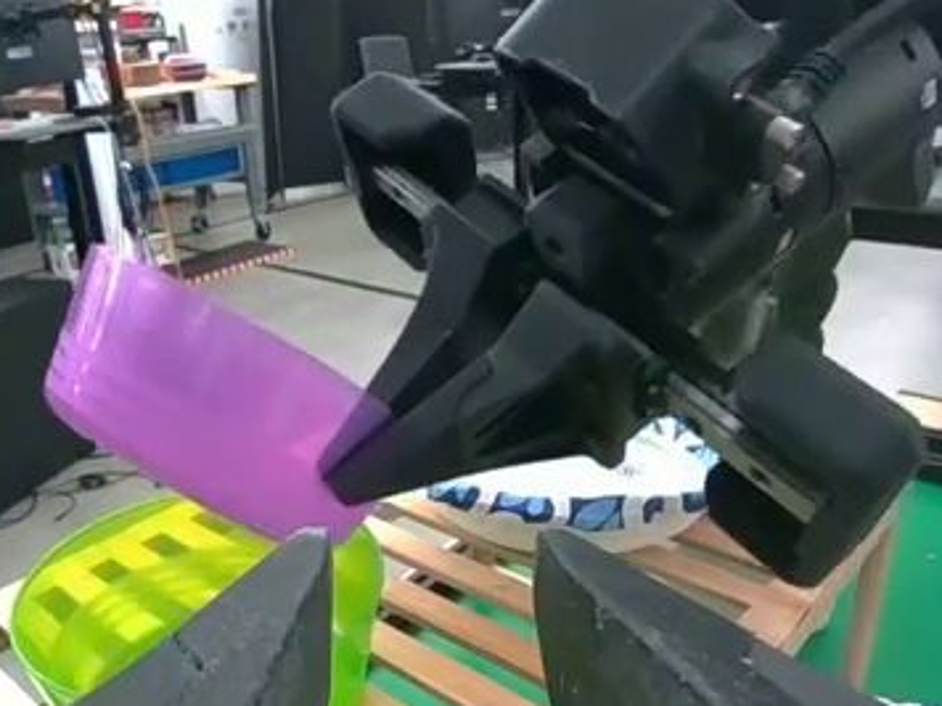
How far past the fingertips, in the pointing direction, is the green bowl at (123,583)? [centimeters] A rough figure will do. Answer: ~22 centimeters.
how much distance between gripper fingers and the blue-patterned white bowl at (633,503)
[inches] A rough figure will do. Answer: ~9 inches.
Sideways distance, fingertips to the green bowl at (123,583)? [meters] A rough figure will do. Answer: Left 0.11 meters.
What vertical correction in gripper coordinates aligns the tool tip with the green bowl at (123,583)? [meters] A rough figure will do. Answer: Down 0.13 meters.
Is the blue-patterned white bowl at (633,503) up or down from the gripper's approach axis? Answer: Down.
